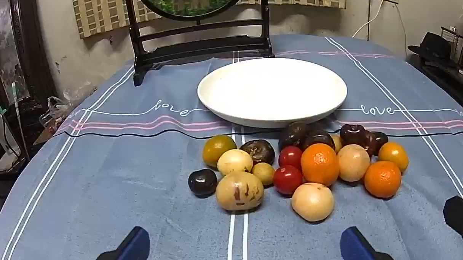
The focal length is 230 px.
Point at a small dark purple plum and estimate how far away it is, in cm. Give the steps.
Position in the image: (203, 182)
Edge pixels: (199, 170), (207, 197)
Apparent span = √((207 − 199)² + (197 − 170)²) = 28 px
Actual span ≈ 3.0 cm
Depth = focal length × actual span / apparent span = 230 × 3.0 / 28 = 24.6 cm
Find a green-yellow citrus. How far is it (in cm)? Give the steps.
Position in the image: (219, 151)
Edge pixels: (204, 162), (229, 135)
Apparent span = √((229 − 204)² + (162 − 135)²) = 37 px
Actual span ≈ 4.4 cm
Depth = focal length × actual span / apparent span = 230 × 4.4 / 37 = 27.4 cm
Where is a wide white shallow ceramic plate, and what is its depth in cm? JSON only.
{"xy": [272, 93], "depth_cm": 41.3}
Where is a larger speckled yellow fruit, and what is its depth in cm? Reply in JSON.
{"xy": [239, 191], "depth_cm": 21.0}
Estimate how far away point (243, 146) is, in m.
0.29
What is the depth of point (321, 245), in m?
0.20
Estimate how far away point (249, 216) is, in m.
0.23
